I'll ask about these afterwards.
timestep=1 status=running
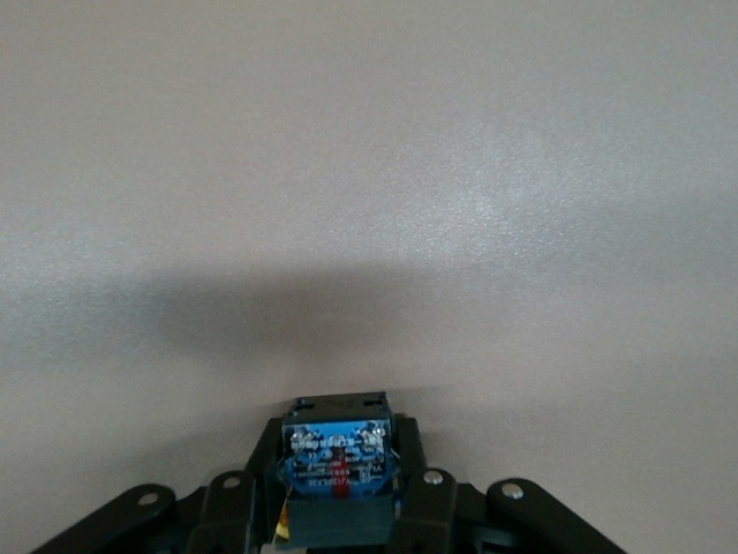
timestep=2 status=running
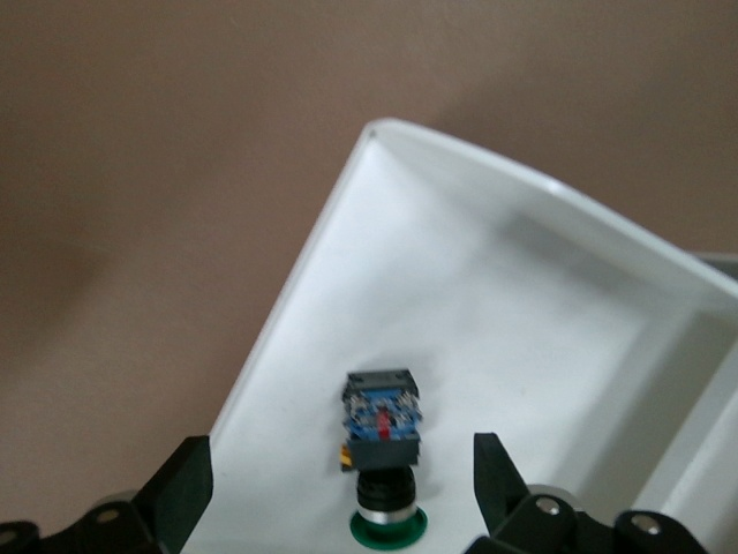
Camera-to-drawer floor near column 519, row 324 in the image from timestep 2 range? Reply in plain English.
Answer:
Roughly 27.6cm.
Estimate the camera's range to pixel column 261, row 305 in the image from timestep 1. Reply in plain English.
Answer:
15.6cm from the camera.
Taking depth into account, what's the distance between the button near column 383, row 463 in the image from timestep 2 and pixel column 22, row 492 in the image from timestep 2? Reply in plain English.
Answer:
Estimated: 26.8cm.
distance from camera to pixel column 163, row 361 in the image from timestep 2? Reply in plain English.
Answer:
Roughly 30.7cm.
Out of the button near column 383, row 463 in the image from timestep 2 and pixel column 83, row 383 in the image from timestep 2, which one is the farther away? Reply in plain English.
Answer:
My answer is pixel column 83, row 383 in the image from timestep 2.
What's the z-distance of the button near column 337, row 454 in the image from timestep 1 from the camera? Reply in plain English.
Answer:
I'd estimate 13.6cm.
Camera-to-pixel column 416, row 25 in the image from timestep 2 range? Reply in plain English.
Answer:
28.4cm, roughly.
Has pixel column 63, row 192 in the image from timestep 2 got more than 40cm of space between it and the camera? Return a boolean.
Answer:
false
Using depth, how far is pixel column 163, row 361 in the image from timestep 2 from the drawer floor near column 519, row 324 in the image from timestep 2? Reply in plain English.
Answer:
~24.0cm
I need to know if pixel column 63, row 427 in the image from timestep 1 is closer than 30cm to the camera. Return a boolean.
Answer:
true
